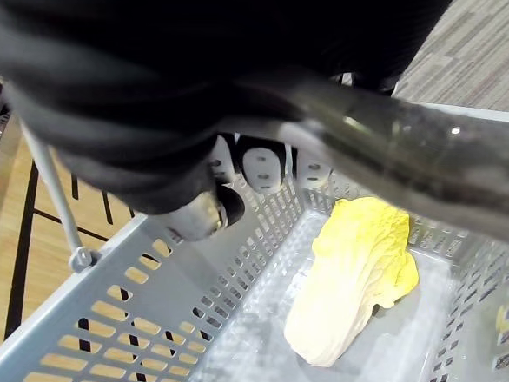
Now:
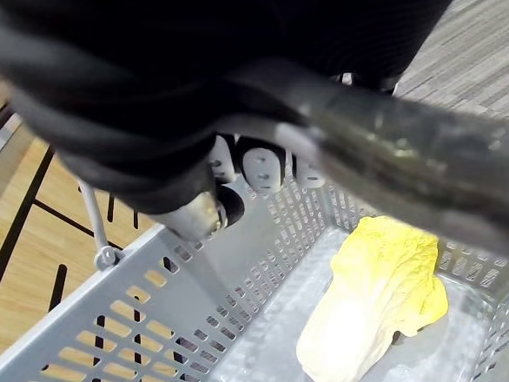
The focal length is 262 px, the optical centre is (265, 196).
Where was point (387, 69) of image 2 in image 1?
on the gripper
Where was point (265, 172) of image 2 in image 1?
on the gripper
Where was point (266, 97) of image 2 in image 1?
on the gripper
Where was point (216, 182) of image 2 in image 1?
on the gripper
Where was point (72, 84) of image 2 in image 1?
on the gripper
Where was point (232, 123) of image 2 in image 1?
on the gripper
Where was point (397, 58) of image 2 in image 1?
on the gripper
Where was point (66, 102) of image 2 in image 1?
on the gripper
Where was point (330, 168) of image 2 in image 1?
on the gripper
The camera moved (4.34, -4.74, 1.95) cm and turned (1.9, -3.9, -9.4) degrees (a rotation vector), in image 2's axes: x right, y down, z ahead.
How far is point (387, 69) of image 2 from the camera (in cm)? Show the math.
Same point in image 1: it moves with the camera, so can't triangulate
Depth ≈ 7.6 cm
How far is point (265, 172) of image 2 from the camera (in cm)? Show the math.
Same point in image 1: it moves with the camera, so can't triangulate
Depth ≈ 9.7 cm
